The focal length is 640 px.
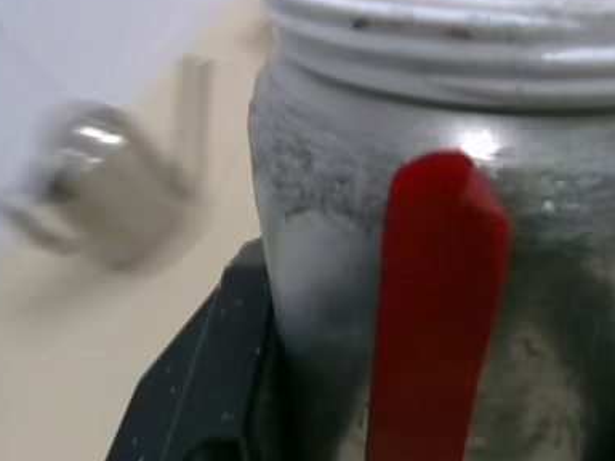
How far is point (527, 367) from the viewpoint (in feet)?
0.181

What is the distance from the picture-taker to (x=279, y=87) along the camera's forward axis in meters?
0.061

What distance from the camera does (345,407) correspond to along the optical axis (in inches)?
2.47

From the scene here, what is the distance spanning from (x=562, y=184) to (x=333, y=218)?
2.0 cm

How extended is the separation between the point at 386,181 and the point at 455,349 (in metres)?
0.016

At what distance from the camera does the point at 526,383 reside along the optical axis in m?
0.056

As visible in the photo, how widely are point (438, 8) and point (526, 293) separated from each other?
0.025 metres

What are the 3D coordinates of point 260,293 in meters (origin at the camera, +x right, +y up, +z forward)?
(-0.005, -0.007, 0.072)

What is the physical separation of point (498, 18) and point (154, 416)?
0.154 feet

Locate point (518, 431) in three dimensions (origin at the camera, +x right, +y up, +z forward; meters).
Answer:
(0.020, -0.019, 0.059)

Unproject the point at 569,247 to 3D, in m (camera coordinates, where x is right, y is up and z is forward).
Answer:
(0.022, -0.001, 0.052)

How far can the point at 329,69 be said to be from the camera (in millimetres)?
56

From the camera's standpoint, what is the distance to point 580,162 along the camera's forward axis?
0.168 feet

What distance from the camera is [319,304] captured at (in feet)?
0.196

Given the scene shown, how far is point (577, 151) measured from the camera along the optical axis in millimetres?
51

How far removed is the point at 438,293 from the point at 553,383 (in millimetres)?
14

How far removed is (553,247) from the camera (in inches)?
2.03

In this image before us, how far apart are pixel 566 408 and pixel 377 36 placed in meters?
0.039
